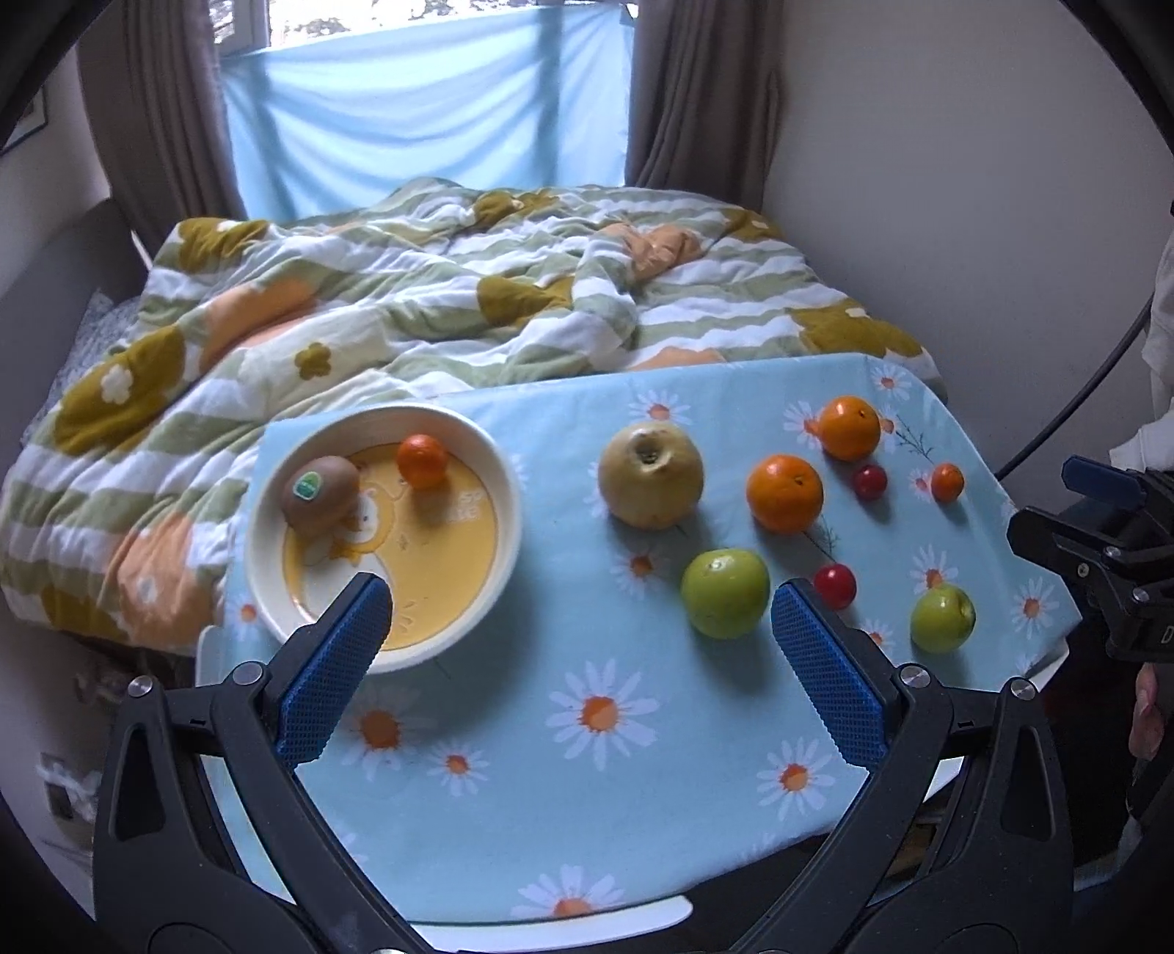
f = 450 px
Prompt: In a horizontally flipped copy of this photo, which side would the kiwi be on compared with the pear, right or left?
Response: right

Prompt: Would a robot that believes the kiwi is further left than the pear in this view be mistaken?
Response: no

